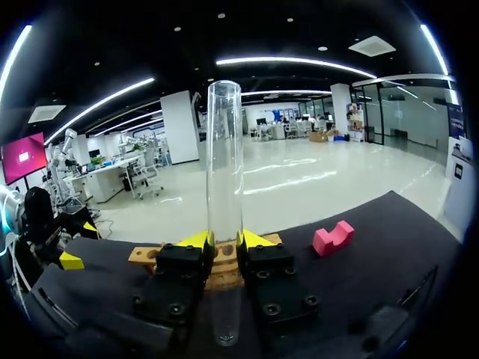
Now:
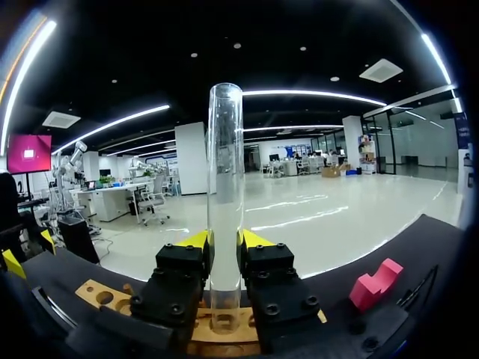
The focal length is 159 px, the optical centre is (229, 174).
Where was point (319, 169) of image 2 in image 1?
[306, 133]
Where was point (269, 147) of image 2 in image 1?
[256, 111]
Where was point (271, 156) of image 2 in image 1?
[258, 120]
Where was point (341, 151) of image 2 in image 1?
[329, 116]
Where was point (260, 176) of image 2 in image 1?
[248, 139]
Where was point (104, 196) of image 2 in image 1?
[98, 177]
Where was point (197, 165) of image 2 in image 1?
[186, 133]
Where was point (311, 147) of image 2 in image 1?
[299, 111]
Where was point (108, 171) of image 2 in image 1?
[98, 151]
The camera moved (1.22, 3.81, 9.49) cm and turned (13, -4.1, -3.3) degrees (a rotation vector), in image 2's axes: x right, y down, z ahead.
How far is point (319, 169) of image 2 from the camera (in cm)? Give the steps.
In image 1: (306, 133)
Lens distortion: too large to triangulate
Depth ≈ 540.8 cm
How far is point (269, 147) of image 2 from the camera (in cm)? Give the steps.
In image 1: (256, 111)
Lens distortion: small
With the camera's turn undone = (256, 111) rotated by (-13, 4.1, 3.3) degrees = (268, 151)
Parallax in y = 151 - 147 = 4 px, too small to triangulate
Depth ≈ 539.2 cm
